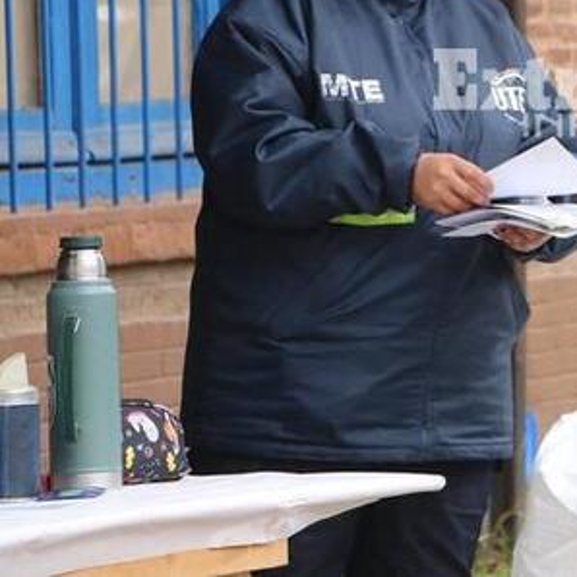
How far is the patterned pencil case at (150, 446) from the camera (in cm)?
701.4
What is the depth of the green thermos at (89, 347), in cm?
665.0
